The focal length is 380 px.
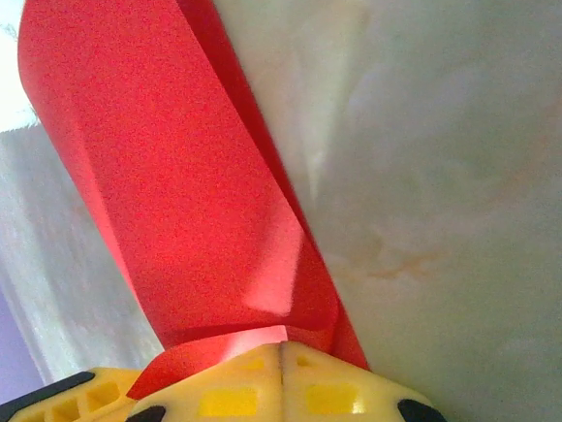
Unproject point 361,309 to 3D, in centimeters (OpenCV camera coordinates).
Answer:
(1.6, 1.9, 7.3)

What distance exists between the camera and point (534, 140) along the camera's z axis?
4.6cm

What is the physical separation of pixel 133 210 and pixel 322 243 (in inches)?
2.77

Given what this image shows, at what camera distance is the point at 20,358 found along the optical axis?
1.929 feet

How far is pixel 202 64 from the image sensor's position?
0.078 meters

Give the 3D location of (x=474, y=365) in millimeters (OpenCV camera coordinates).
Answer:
(31, 25, 61)

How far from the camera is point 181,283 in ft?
0.374

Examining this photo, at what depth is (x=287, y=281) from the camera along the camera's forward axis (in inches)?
3.27

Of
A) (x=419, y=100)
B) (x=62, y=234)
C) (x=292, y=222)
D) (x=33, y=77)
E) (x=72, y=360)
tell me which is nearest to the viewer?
(x=419, y=100)

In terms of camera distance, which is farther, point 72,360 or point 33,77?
point 72,360

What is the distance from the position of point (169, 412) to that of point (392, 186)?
2.05 inches

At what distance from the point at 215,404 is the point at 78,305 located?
19.9 centimetres

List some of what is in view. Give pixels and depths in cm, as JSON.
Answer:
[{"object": "pale marbled table", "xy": [446, 174], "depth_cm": 5.4}]

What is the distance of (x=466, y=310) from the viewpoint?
59 mm

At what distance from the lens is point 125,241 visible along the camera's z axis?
0.129 m

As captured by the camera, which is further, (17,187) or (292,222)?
(17,187)

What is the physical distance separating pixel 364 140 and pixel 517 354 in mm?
39

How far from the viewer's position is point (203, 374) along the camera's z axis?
7.4cm
